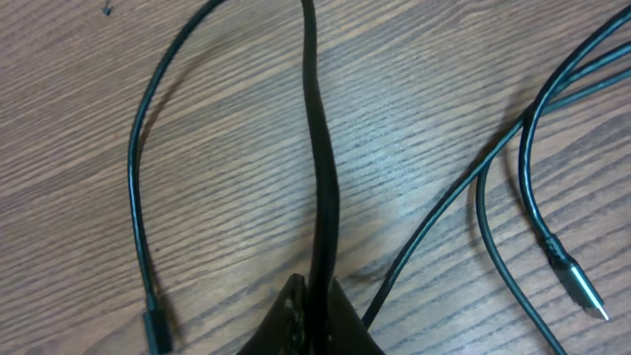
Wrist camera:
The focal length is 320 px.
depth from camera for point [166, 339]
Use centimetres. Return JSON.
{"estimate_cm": 17.2}
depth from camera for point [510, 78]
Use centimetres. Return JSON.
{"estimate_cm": 17.1}
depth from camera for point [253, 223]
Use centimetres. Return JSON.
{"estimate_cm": 17.7}
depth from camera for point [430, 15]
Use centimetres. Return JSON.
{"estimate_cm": 17.9}
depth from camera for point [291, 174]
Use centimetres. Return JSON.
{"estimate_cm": 17.8}
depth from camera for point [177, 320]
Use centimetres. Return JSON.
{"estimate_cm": 17.6}
